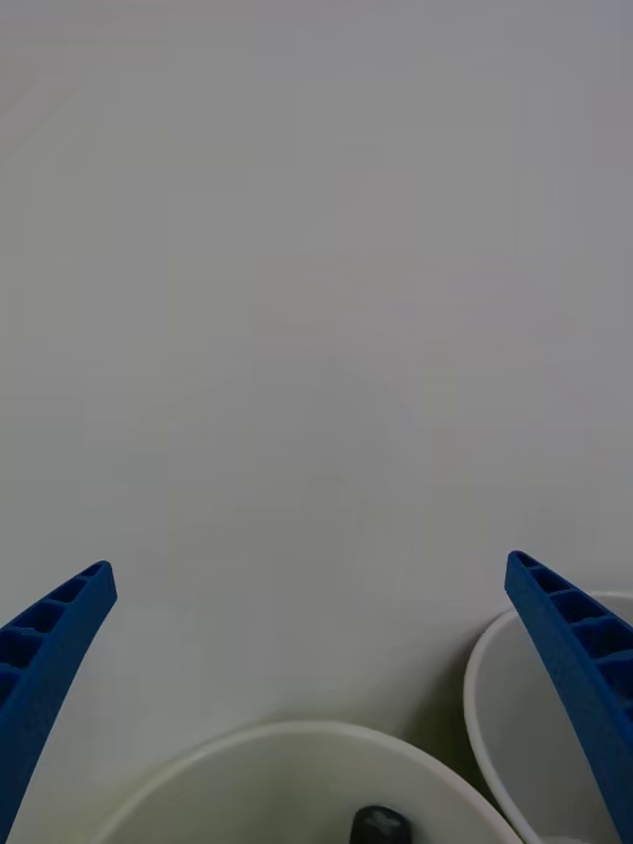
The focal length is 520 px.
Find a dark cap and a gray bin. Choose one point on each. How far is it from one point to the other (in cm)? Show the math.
Dark cap: pixel (379, 823), depth ≈ 26.1 cm
Gray bin: pixel (495, 698), depth ≈ 31.5 cm
Offset across the image ≈ 8.5 cm
Depth offset = 31.5 − 26.1 = 5.4 cm
Total distance = √(offset across the image² + depth offset²) = √(8.5² + 5.4²) = 10.1 cm
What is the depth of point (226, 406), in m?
0.226
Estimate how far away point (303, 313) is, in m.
0.236
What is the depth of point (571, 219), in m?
0.289
